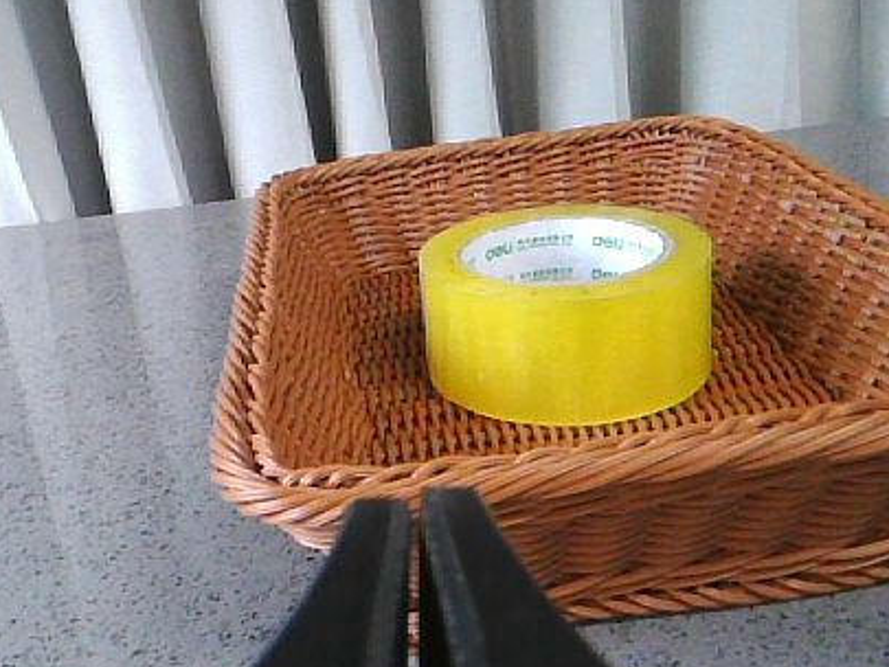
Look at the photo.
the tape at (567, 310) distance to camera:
0.357 m
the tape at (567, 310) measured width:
0.102 m
